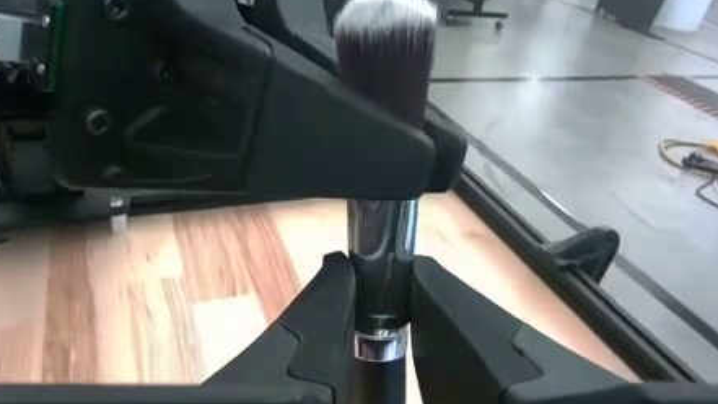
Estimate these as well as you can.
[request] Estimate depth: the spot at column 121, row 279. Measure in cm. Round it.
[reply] 35
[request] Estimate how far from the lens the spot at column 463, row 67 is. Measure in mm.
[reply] 3519
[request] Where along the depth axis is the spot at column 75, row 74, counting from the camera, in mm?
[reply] 96
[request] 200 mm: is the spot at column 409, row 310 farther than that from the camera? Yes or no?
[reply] no
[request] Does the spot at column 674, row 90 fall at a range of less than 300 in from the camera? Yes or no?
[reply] yes
